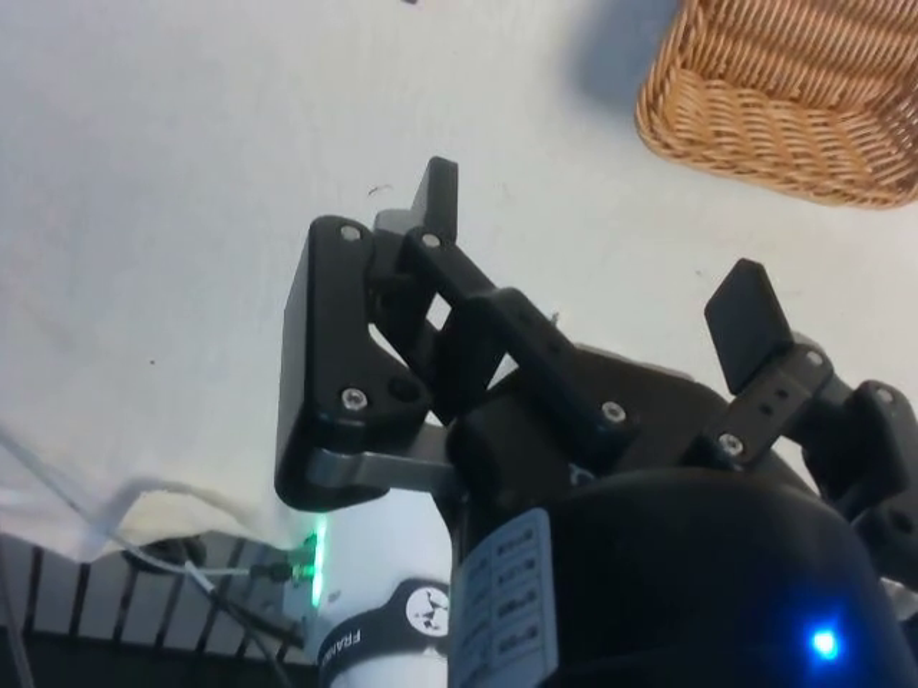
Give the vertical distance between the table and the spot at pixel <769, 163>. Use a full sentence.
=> Measured up from the table, the spot at pixel <769, 163> is at 5.8 centimetres.
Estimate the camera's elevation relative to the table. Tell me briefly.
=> The lens's height over the table is 46.4 centimetres.
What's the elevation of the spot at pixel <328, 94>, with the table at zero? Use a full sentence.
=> Relative to the table, the height of the spot at pixel <328, 94> is 0.0 centimetres.
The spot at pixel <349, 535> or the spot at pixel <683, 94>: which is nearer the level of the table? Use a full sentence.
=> Of the spot at pixel <349, 535> and the spot at pixel <683, 94>, the spot at pixel <683, 94> is lower.
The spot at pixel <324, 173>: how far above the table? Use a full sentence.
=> Measured up from the table, the spot at pixel <324, 173> is at 0.0 centimetres.
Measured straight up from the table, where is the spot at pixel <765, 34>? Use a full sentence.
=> Measured up from the table, the spot at pixel <765, 34> is at 1.6 centimetres.
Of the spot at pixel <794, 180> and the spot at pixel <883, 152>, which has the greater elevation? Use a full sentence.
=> Of the spot at pixel <794, 180> and the spot at pixel <883, 152>, the spot at pixel <794, 180> is higher.
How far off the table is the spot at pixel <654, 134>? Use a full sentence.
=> Measured up from the table, the spot at pixel <654, 134> is at 6.9 centimetres.
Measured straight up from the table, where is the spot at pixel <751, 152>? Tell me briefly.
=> The spot at pixel <751, 152> is 5.4 centimetres above the table.
